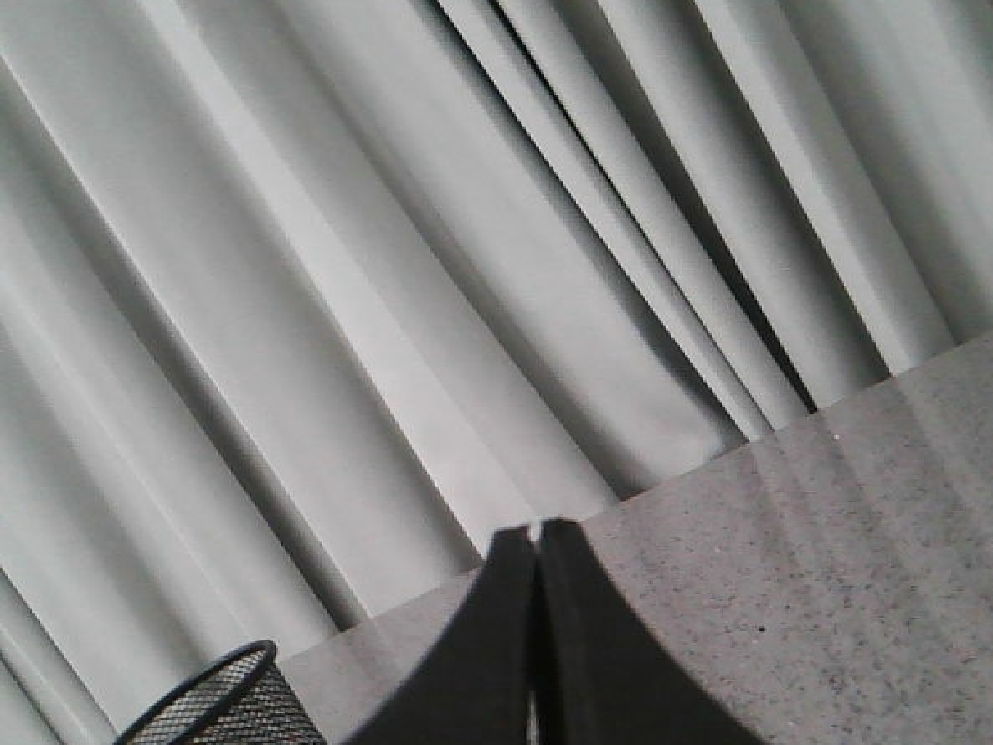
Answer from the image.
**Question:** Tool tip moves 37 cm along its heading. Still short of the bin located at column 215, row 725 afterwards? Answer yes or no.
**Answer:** No

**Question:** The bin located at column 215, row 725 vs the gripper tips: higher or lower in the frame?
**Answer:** Lower

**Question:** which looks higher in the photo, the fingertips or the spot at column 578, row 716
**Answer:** The fingertips

